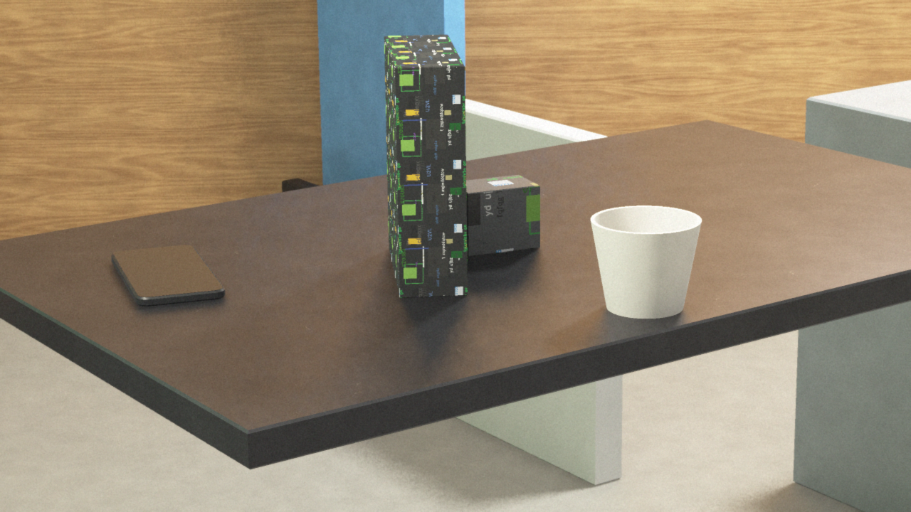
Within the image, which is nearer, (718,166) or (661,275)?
(661,275)

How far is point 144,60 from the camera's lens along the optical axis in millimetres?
4687

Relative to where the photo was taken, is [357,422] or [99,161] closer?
[357,422]

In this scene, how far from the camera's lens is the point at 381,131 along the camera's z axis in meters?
4.50

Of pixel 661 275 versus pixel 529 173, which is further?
pixel 529 173

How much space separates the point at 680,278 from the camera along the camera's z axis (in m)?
1.66

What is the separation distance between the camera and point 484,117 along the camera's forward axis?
11.549 ft

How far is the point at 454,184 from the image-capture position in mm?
1708

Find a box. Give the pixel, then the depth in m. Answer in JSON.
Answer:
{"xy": [426, 165], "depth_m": 1.702}

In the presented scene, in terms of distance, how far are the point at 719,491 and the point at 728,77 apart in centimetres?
155.6

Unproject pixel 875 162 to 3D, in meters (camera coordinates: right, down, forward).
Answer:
(0.457, -0.102, 2.199)

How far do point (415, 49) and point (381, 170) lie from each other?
276.9cm

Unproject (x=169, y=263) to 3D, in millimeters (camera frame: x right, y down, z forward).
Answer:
(-257, 7, 1816)

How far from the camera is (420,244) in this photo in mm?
1720

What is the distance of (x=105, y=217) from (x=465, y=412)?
3365 millimetres

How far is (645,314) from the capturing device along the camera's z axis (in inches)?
65.54

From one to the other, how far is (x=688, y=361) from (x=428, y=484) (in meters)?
0.82

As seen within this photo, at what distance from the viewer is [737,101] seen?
4.74 metres
